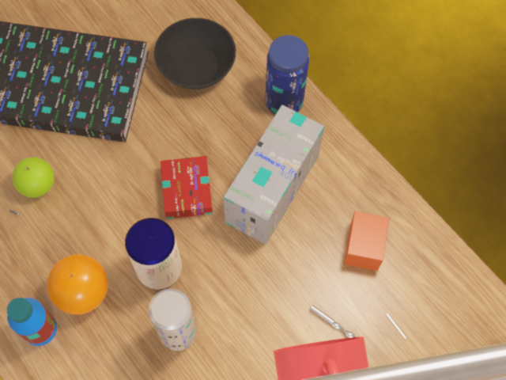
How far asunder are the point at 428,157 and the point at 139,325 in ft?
3.46

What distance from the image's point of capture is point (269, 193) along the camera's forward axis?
1.07 meters

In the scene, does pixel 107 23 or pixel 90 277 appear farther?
pixel 107 23

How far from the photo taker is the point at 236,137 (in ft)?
3.98

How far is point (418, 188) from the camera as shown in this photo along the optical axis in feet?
6.20

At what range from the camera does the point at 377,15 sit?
2.09m

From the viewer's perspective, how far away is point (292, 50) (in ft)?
3.63

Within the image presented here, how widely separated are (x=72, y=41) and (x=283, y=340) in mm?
581

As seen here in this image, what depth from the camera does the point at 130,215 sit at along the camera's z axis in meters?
1.16

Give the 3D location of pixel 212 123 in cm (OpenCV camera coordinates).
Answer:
(-6.4, -10.5, 122.3)

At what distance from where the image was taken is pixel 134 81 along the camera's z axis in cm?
122.1

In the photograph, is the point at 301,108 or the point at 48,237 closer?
the point at 48,237

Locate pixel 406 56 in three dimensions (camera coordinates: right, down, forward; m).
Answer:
(0.403, -0.349, 2.035)

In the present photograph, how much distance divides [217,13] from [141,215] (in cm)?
37.9

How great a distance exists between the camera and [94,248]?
3.743 ft

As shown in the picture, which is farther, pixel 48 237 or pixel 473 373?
pixel 48 237

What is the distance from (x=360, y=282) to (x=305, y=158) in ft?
0.65
